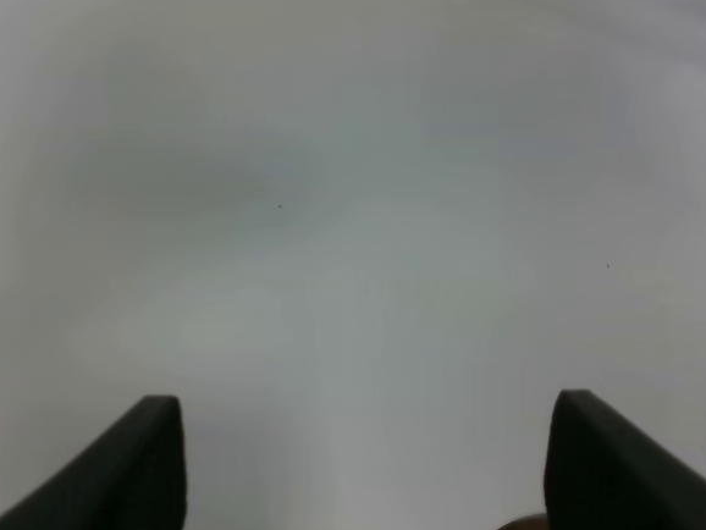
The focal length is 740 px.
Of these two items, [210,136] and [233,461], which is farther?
[210,136]

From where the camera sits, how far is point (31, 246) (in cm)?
36.7

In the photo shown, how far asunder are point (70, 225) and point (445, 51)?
0.24 metres

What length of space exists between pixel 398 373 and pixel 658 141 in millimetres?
215

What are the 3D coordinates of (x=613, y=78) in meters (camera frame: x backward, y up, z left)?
(-0.455, 0.113, -0.159)

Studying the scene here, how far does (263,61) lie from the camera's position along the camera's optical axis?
43.9cm

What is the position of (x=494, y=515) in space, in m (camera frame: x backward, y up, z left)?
(-0.322, -0.108, -0.061)

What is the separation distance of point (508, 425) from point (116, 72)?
289 millimetres

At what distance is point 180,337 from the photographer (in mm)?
350

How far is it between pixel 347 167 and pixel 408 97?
6.4 cm

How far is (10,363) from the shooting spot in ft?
1.11

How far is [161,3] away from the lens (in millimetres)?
455

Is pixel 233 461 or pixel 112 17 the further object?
pixel 112 17

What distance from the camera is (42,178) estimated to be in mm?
387

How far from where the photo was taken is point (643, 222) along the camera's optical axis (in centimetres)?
40.4

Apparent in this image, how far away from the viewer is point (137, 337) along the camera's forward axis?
0.35 m

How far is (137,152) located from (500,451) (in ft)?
0.79

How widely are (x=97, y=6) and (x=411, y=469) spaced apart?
0.33m

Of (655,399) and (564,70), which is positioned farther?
(564,70)

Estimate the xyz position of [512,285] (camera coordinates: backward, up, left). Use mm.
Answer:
(-379, -10, -81)

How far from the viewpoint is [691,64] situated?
467 millimetres
